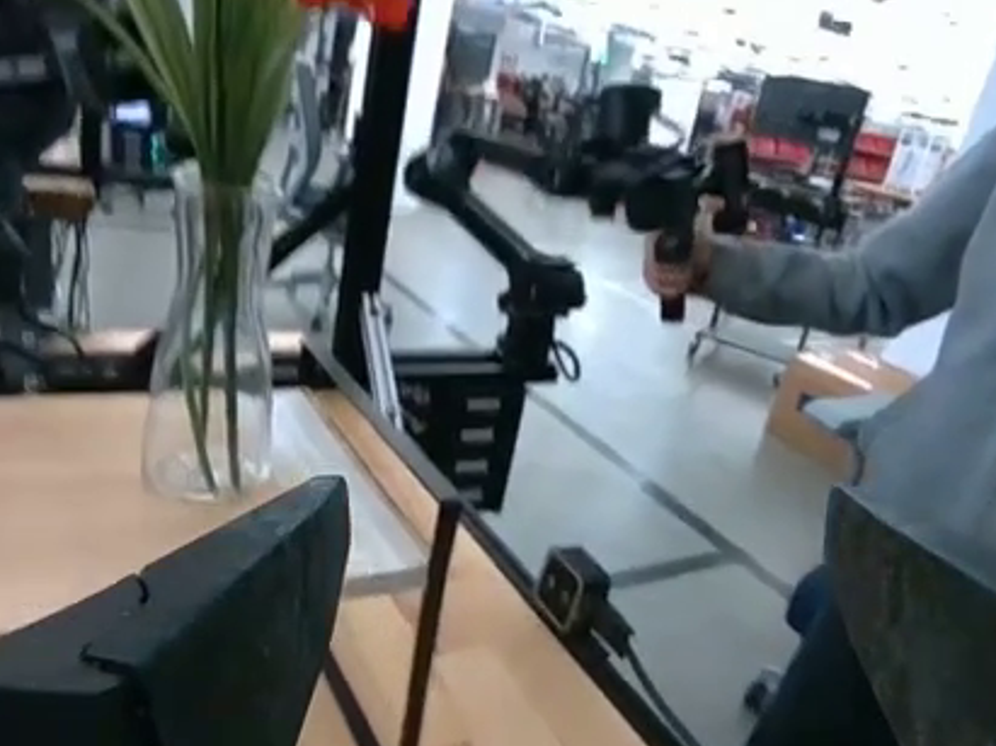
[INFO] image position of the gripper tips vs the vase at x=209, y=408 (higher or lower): Lower.
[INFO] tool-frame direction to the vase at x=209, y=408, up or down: Down.
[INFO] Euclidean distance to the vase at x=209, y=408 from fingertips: 291 millimeters.
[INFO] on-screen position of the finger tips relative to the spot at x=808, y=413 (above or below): Below.
